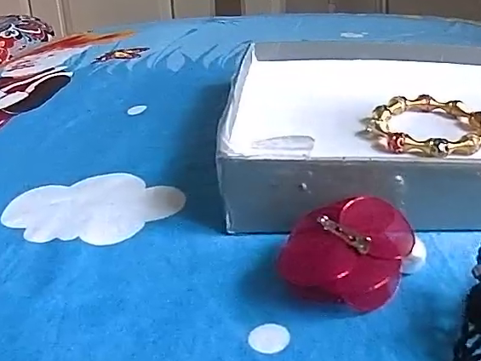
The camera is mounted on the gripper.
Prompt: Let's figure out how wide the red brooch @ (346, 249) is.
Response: 3.9 centimetres.

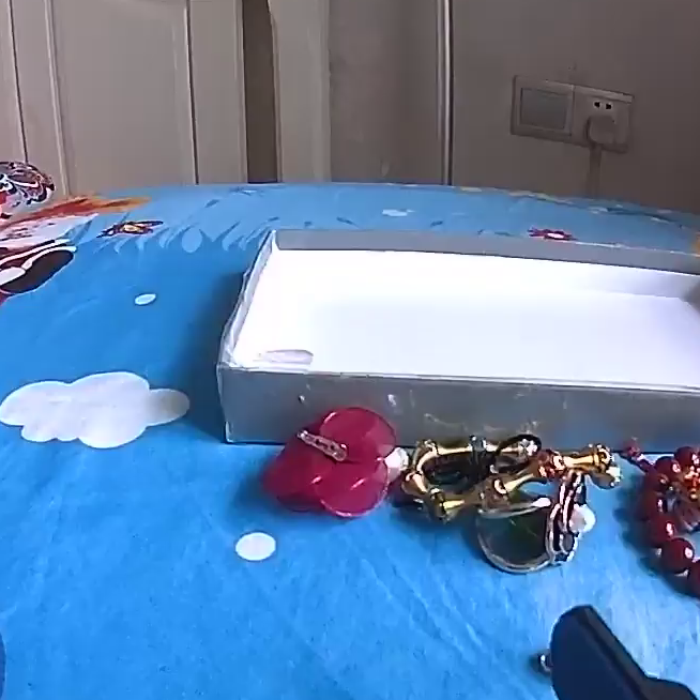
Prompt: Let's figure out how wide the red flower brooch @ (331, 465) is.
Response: 3.8 centimetres.

